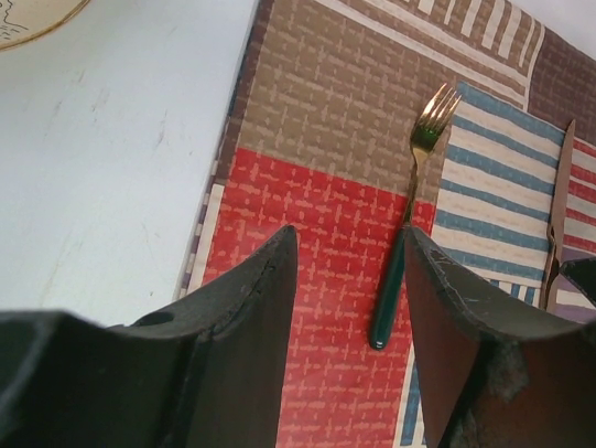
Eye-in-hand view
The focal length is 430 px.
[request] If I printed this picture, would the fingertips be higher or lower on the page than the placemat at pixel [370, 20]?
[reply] lower
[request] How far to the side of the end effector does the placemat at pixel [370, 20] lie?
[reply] 1.4 cm to the right
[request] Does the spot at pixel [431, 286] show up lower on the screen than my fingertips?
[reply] yes
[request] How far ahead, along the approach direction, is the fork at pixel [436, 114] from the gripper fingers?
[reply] 16.8 cm
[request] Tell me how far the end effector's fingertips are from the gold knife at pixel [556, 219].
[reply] 30.9 cm
